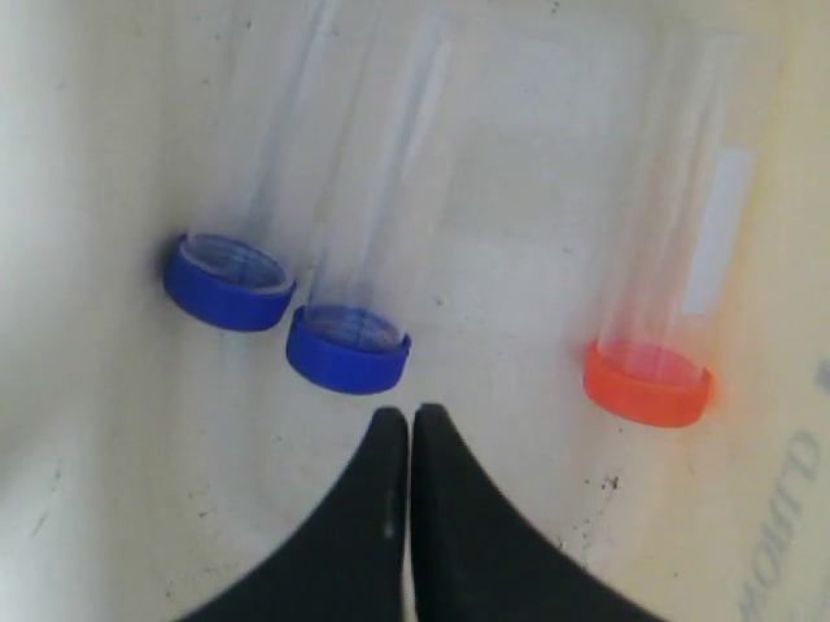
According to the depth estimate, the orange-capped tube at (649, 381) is 17.8 cm from the camera.
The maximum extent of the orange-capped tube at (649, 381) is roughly 10.5 cm.
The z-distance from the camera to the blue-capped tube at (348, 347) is 16.8 cm.
